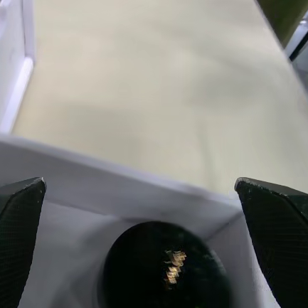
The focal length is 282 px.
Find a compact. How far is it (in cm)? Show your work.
Location: (161, 286)
Opposite edges: (102, 278), (227, 278)
Size in pixels = 227 - 102 = 125 px
Actual size ≈ 4.6 cm
Distance from the camera = focal length * actual size / size in pixels = 282 * 4.6 / 125 = 10.4 cm
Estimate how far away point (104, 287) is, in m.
0.10
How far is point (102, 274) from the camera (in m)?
0.10
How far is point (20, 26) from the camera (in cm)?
19.8
